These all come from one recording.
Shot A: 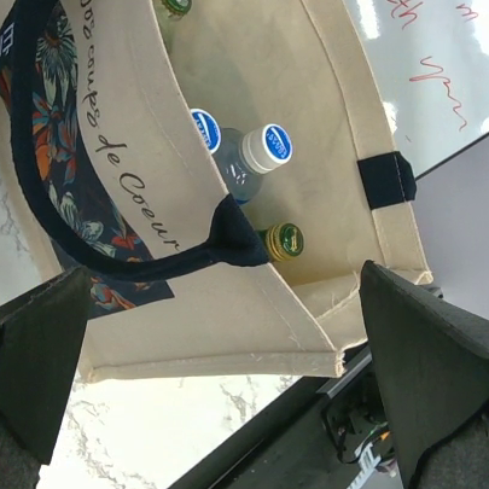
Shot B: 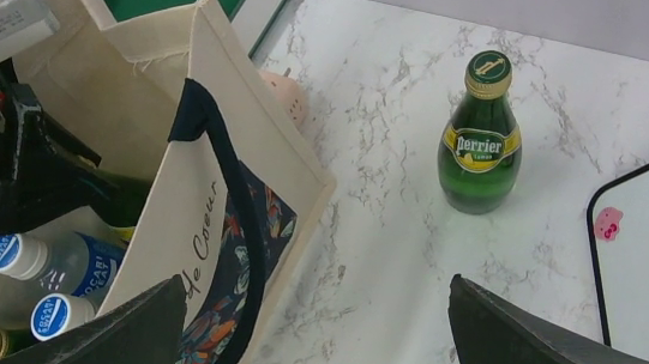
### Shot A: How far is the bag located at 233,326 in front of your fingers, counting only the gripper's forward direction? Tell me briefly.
About 4cm.

